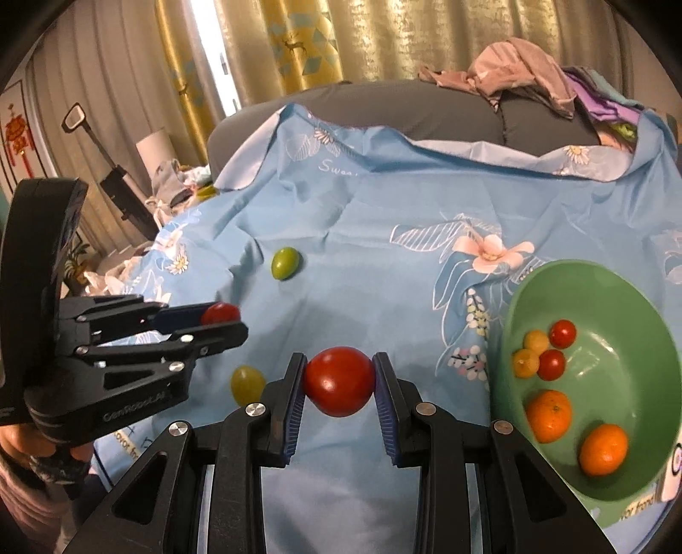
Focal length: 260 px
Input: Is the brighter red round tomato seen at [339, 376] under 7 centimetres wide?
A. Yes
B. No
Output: A
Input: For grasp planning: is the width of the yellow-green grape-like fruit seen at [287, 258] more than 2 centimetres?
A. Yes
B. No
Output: A
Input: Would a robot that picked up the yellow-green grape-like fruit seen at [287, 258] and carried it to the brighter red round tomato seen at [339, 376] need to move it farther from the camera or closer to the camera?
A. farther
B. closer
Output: B
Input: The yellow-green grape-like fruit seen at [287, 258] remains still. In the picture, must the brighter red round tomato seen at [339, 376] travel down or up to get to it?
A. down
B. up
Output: B
